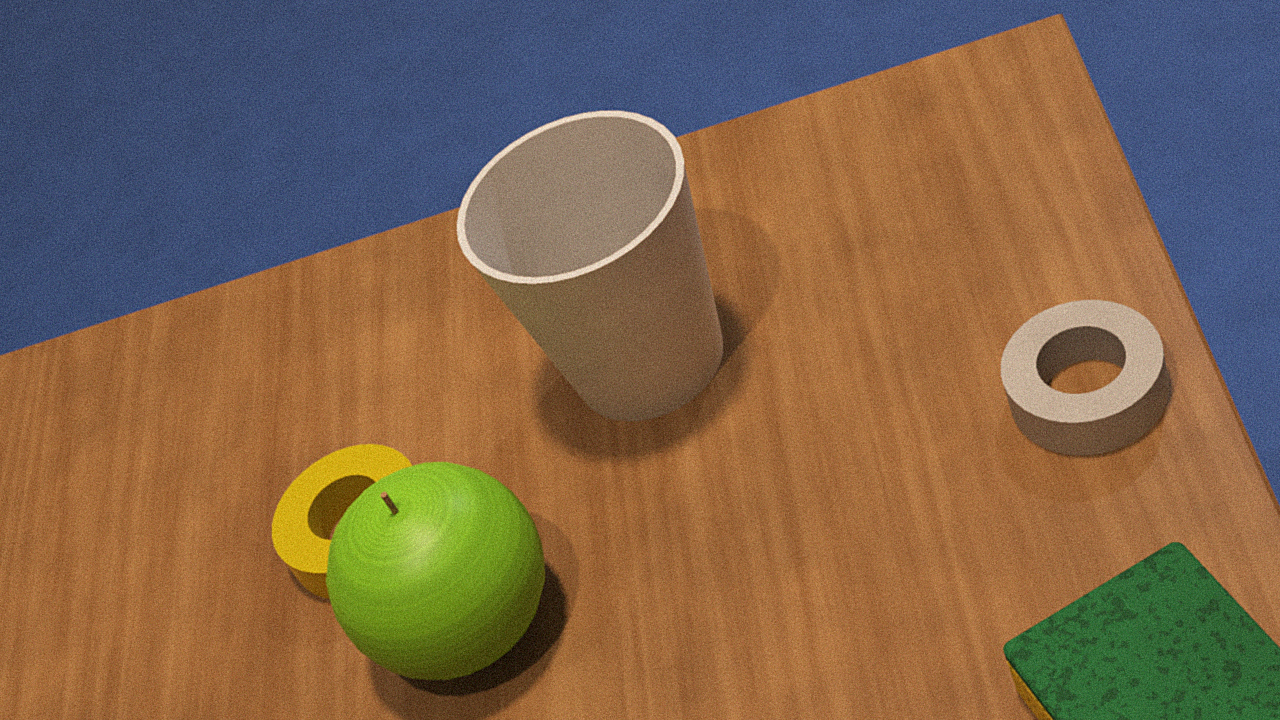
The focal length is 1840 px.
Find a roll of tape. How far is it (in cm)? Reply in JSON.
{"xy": [1096, 410], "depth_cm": 64.7}
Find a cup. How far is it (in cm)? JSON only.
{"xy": [577, 217], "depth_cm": 74.7}
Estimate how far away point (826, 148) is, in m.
0.811
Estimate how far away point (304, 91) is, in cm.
258.0
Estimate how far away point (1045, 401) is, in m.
0.657
